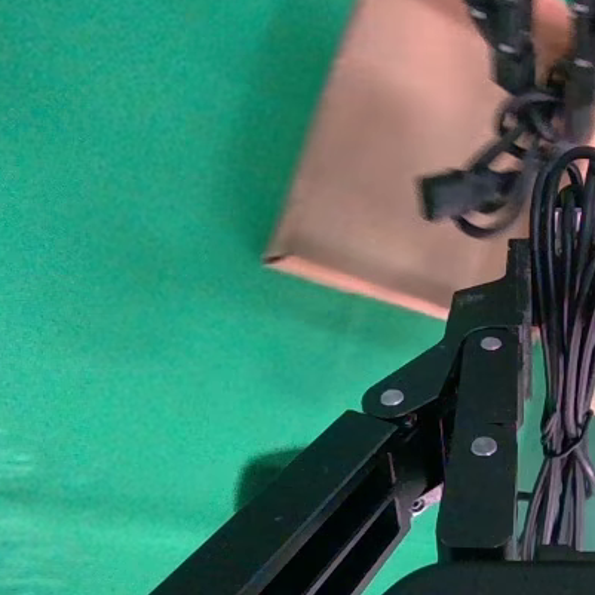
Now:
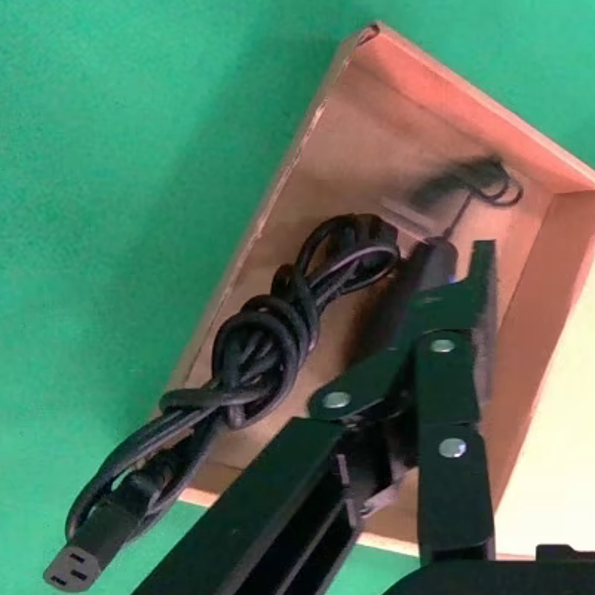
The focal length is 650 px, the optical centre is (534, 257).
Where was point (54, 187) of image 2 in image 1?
[180, 51]
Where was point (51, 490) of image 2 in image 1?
[205, 280]
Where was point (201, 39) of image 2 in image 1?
out of view
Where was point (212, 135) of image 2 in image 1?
[287, 10]
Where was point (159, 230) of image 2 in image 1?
[257, 84]
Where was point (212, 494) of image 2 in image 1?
[323, 276]
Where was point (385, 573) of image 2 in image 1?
hidden
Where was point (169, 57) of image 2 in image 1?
out of view
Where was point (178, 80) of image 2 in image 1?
out of view
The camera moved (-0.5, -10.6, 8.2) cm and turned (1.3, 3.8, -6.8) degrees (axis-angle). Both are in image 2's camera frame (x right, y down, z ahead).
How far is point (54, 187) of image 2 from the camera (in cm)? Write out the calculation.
In image 1: (180, 51)
Lens distortion: too large to triangulate
Estimated depth ≈ 28.1 cm
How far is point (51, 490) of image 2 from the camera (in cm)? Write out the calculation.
In image 1: (205, 280)
Lens distortion: too large to triangulate
Estimated depth ≈ 28.4 cm
